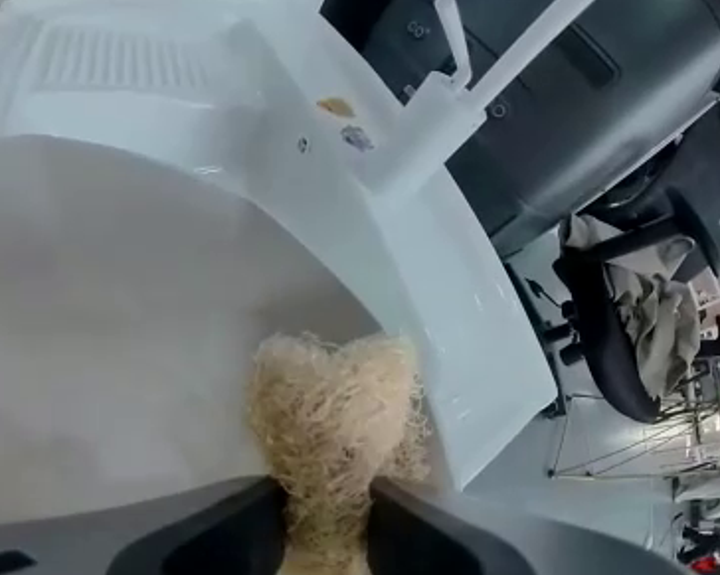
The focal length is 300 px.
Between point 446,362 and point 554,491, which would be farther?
point 554,491

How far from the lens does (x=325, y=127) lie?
308 mm

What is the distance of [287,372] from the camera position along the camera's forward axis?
0.099m

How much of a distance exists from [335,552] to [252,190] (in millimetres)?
412

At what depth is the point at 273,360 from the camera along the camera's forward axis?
10.2cm

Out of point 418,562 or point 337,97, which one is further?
point 337,97

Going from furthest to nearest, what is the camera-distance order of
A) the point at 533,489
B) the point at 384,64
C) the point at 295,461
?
the point at 533,489 → the point at 384,64 → the point at 295,461

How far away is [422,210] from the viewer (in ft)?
0.962

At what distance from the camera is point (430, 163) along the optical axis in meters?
0.254

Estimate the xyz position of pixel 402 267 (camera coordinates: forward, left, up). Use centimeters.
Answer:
(25.6, -3.6, 1.7)

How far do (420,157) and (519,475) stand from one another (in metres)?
1.185

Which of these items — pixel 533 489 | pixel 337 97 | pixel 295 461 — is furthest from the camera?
pixel 533 489

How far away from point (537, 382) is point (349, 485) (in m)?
0.244

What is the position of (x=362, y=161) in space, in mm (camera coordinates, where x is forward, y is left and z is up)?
(303, -4, 131)

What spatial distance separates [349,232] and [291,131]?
15.6 cm

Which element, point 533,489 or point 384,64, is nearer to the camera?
point 384,64

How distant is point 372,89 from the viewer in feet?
1.175

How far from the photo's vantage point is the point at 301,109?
32.1 cm

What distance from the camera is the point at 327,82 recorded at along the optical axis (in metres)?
0.347

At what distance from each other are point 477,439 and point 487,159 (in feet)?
1.623

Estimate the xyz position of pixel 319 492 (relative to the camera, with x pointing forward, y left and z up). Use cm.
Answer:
(8.6, 1.3, -7.0)

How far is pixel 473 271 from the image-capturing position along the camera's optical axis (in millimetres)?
283

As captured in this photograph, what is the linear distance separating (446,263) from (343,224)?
105 mm
